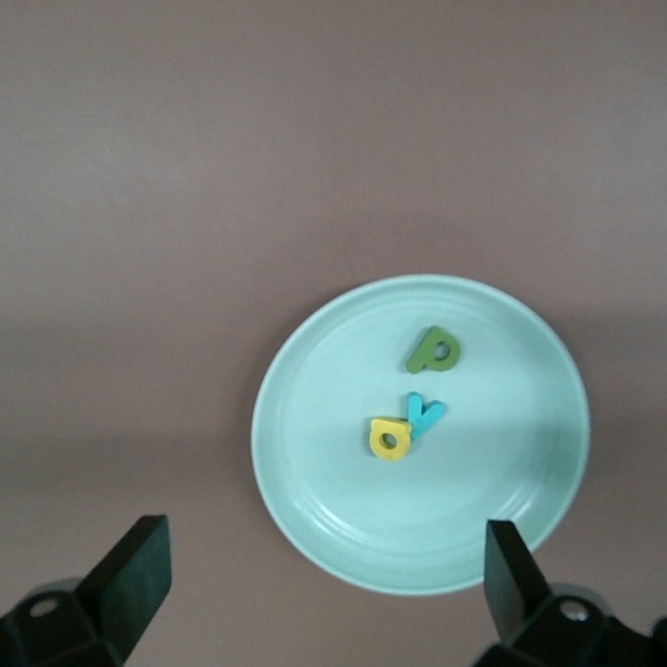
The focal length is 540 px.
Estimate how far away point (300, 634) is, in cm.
36.7
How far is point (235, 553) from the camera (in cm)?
35.4
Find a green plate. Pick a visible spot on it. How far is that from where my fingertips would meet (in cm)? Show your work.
Where the fingertips would meet: pixel (332, 531), depth ≈ 16.4 cm
Green plate: pixel (475, 489), depth ≈ 34.7 cm
Forward = object depth - fingertip depth = 34.7 - 16.4 = 18.3 cm
Right of the fingertips ≈ 8.1 cm
Down from the fingertips ≈ 4.0 cm
Total distance = √(forward² + right² + down²) = √(18.3² + 8.1² + 4.0²) = 20.4 cm
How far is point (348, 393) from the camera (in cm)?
33.0
